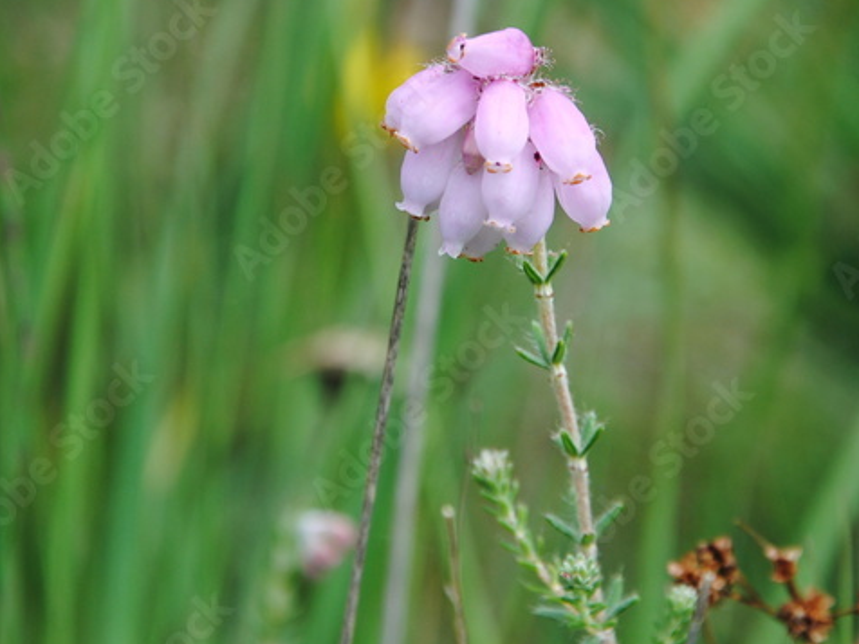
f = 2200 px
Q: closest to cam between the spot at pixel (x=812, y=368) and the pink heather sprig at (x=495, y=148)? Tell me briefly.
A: Should be the pink heather sprig at (x=495, y=148).
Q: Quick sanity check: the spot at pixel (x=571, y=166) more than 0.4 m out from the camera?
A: No
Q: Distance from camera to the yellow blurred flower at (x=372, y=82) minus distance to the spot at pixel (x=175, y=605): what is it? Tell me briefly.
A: It's 0.042 m deeper.
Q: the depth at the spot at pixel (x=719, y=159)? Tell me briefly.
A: The spot at pixel (x=719, y=159) sits about 0.376 m away.
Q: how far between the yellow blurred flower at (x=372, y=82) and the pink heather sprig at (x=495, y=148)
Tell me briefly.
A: Around 0.135 m, point to point.
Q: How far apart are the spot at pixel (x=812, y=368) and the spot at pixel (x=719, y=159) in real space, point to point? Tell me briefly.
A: approx 0.044 m
